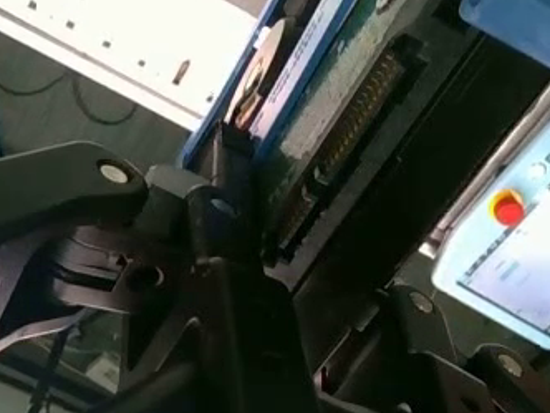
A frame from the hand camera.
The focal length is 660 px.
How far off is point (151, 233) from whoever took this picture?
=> approximately 4.4 in
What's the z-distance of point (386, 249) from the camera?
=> approximately 4.7 in
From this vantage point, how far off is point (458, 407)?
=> approximately 3.7 in
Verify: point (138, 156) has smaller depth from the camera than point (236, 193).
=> no
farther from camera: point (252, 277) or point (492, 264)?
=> point (492, 264)
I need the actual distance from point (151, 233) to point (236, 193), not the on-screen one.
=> approximately 0.9 in
